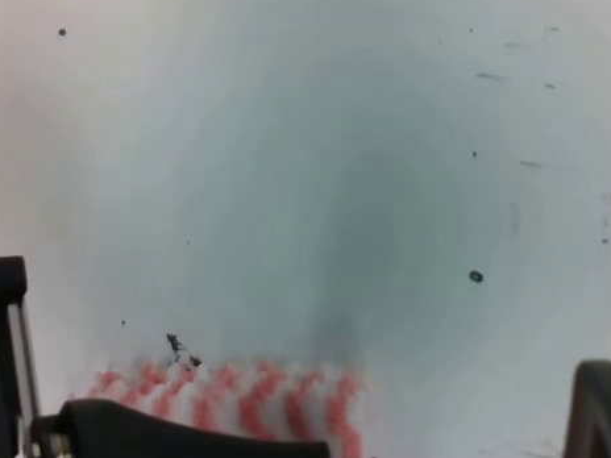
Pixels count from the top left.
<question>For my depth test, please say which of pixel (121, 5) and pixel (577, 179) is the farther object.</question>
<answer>Pixel (121, 5).</answer>
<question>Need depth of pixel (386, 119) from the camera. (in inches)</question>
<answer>10 inches.</answer>
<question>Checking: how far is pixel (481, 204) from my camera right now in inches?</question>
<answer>9 inches.</answer>
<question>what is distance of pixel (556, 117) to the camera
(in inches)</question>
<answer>9 inches.</answer>
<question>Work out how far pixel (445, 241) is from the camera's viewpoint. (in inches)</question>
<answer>9 inches.</answer>
